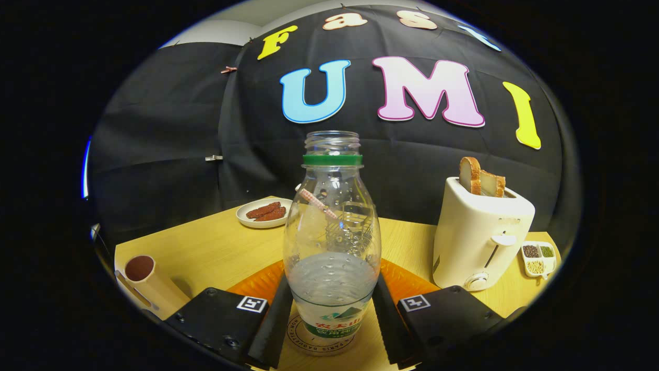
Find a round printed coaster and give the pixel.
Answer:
(314,348)

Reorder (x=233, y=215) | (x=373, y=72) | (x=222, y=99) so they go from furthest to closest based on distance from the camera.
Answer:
(x=222, y=99) > (x=233, y=215) > (x=373, y=72)

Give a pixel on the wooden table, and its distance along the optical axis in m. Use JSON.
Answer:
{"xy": [216, 248], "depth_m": 0.303}

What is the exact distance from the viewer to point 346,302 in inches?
3.19

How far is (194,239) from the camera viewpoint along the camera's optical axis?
33.0 cm

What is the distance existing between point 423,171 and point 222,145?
3.515 ft

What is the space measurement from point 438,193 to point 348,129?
0.35 meters

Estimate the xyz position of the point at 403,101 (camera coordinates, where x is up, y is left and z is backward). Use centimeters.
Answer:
(28.6, -21.3, -40.9)

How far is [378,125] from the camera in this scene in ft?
1.52

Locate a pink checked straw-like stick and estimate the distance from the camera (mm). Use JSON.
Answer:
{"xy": [318, 202], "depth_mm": 86}

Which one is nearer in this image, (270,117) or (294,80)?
(294,80)

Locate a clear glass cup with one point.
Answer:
(357,222)

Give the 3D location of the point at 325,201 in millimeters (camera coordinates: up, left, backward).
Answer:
(-9, 2, -85)

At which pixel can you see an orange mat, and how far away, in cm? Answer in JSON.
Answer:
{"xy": [258, 281], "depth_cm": 9.3}

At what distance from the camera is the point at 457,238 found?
0.480ft

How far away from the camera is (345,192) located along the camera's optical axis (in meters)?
0.09

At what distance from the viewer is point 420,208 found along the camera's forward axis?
452 mm

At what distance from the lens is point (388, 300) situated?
7.2 cm

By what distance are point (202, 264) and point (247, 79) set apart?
1.05m

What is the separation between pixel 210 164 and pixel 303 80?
783 millimetres

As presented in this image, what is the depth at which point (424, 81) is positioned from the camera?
0.36 meters

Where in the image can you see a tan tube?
[148, 281]

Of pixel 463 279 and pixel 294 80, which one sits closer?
pixel 463 279
